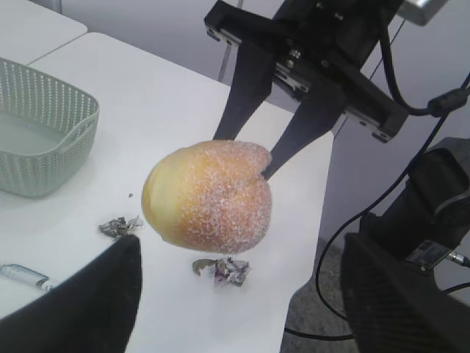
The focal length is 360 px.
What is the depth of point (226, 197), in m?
0.154
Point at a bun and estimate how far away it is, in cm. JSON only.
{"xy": [208, 202], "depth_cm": 14.9}
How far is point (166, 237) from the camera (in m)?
0.152
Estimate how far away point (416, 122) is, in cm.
93.5
